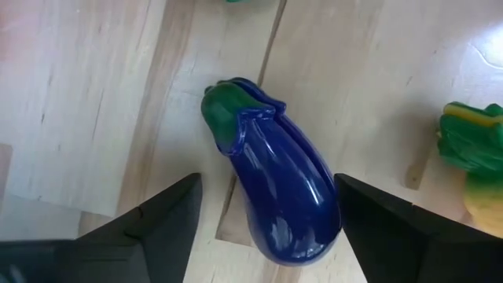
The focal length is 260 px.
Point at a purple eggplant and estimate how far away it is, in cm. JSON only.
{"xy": [277, 192], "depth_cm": 8.7}
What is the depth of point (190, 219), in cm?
8.9
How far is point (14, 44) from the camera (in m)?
0.097
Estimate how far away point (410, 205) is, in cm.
7.6
